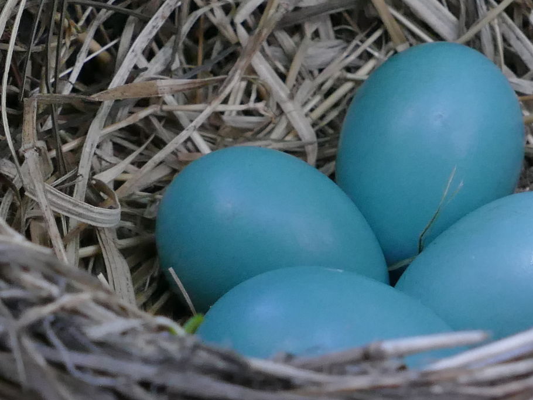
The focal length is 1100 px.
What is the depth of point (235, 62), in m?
0.166
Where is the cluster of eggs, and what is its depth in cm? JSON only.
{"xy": [392, 219], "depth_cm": 14.9}
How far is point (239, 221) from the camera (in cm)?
13.7
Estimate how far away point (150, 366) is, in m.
0.102
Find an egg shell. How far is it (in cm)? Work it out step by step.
Location: (315, 314)
Opposite edges: (205, 316), (448, 327)
Apparent span = sqrt((448 - 205)**2 + (327 - 316)**2) = 243 px
True span ~ 2.7 cm
Depth = focal length * true span / apparent span = 1100 * 2.7 / 243 = 12.2 cm
